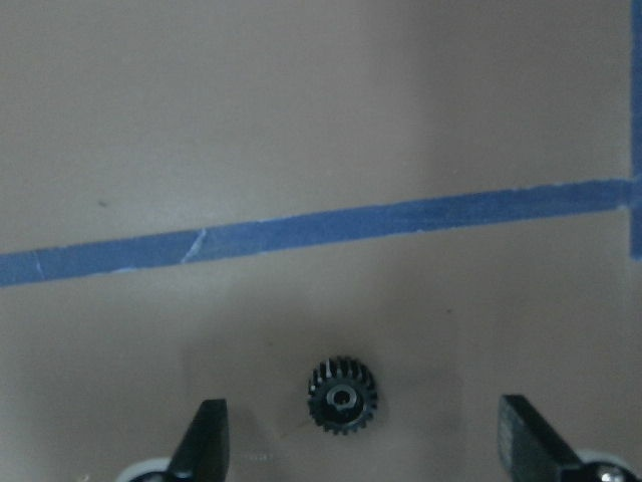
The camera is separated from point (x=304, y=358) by 15 cm.
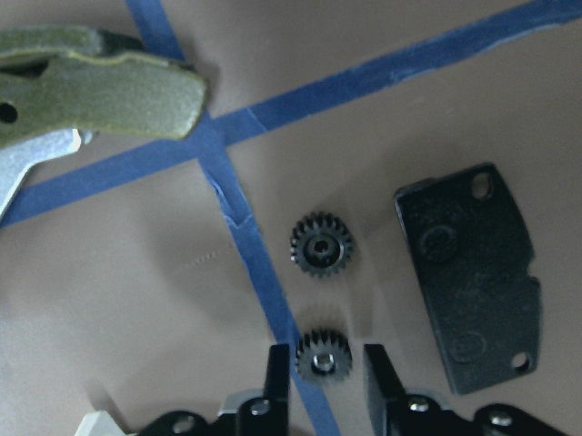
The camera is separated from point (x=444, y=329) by 16 cm.
